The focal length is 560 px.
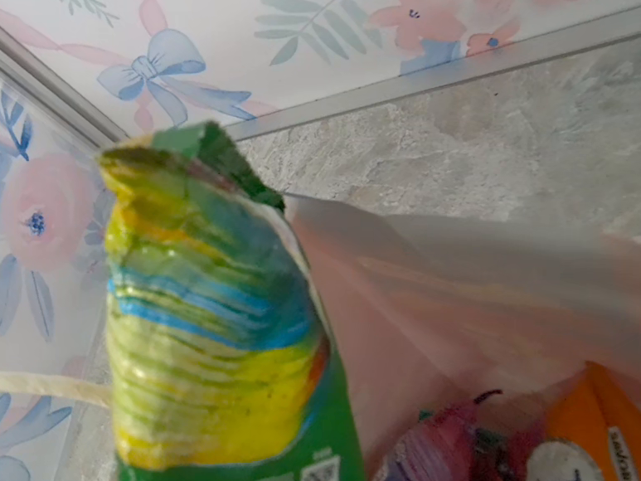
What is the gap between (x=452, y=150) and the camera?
1.595 feet

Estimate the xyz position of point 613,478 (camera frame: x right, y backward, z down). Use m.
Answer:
(0.094, -0.225, 0.077)

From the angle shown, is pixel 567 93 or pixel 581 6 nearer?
pixel 567 93

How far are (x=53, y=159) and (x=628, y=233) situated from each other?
0.553 m

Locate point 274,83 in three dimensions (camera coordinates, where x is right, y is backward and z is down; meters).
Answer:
(-0.051, -0.590, -0.150)

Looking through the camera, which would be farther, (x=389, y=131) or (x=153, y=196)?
(x=389, y=131)

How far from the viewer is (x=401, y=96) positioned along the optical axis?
0.551 meters

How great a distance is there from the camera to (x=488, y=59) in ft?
1.705

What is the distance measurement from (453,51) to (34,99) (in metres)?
0.445

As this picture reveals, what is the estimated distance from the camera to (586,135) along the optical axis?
444 millimetres

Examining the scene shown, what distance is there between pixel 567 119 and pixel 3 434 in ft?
1.902

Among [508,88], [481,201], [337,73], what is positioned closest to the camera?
[481,201]

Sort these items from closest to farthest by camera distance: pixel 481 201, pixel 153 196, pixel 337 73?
pixel 153 196
pixel 481 201
pixel 337 73

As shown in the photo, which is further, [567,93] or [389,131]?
[389,131]

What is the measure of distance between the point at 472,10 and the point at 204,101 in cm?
27.1

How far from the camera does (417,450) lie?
0.246 metres

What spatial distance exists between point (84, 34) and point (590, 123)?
1.466 ft

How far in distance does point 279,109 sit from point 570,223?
0.307m

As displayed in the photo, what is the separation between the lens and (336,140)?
0.548 m

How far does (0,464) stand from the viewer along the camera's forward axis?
532 millimetres

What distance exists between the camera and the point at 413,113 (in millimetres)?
519

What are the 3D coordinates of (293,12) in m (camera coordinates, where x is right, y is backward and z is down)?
(-0.029, -0.514, -0.186)

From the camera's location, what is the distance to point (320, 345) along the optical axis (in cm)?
10.6
